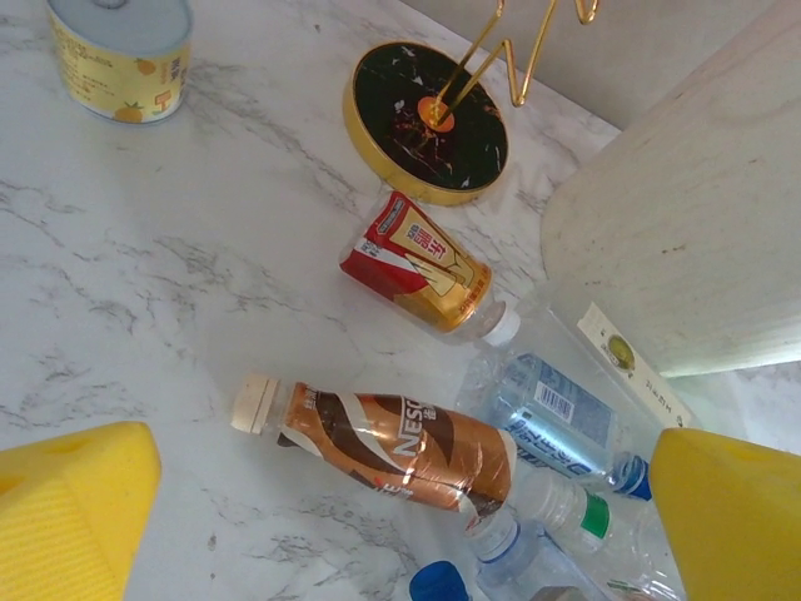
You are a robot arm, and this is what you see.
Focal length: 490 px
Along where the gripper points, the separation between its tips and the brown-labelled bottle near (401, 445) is 12.5 cm.
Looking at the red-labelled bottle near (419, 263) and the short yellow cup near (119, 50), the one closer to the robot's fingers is the red-labelled bottle.
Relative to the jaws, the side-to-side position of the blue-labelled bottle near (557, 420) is 9.9 cm right.
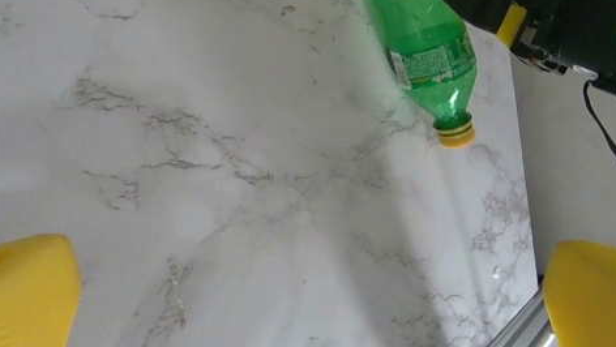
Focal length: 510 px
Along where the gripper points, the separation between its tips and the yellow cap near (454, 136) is 28.5 cm.
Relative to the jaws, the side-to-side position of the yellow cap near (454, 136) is 11.5 cm right.
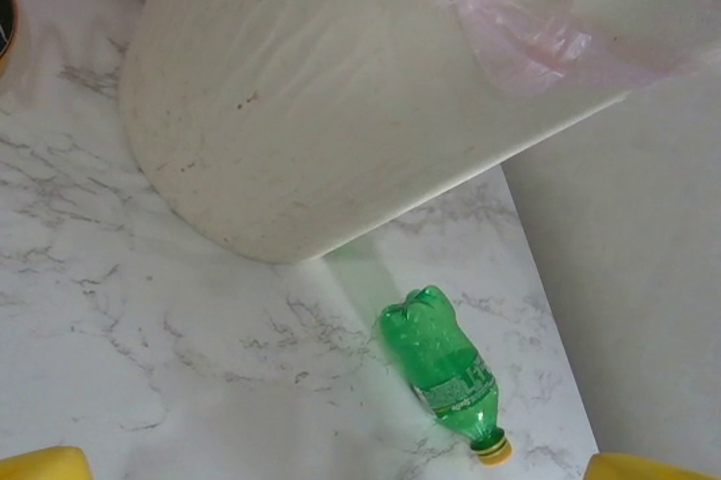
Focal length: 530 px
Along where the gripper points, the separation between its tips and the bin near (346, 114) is 19.0 cm.
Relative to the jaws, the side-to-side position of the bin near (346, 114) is 0.3 cm right.
